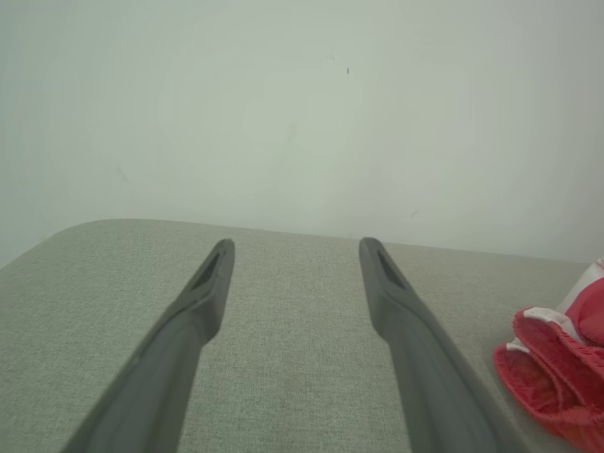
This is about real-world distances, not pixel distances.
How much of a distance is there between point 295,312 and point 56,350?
0.199 meters

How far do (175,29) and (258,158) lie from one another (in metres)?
0.246

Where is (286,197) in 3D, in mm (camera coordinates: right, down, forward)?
(-31, -56, 605)

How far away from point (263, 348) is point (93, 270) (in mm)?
221

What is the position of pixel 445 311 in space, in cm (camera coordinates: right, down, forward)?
(15.0, 8.8, 31.7)

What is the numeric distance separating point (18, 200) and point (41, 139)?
148mm

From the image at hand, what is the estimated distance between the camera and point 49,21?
0.481 meters

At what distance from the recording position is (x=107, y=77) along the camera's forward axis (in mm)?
516

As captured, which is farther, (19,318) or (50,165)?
(50,165)

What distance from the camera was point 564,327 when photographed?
0.227 meters

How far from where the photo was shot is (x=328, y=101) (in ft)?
1.775

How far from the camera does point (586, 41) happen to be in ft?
1.688

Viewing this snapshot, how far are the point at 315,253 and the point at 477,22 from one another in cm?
46.4

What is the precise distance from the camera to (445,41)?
1.677ft

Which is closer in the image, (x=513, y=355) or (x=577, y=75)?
(x=513, y=355)

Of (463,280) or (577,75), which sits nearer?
(463,280)

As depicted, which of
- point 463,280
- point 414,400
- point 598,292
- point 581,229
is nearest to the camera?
point 414,400

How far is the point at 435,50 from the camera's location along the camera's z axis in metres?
0.515

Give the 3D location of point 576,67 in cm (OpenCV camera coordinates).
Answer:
(47.7, -27.7, 53.0)

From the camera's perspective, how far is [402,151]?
0.578 meters

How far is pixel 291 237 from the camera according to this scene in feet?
1.469

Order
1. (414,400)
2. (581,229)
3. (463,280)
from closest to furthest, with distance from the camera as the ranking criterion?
(414,400) < (463,280) < (581,229)

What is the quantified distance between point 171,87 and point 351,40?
0.313 metres
